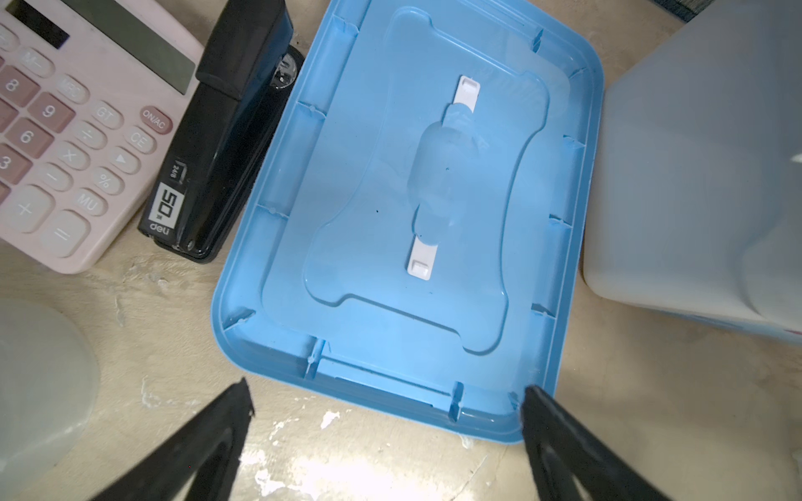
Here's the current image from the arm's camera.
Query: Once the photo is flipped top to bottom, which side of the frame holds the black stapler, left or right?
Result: Left
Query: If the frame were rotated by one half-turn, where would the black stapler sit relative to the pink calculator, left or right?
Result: Left
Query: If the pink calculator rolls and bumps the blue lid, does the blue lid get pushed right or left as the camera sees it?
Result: Right
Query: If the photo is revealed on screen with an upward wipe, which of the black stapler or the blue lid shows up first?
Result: The blue lid
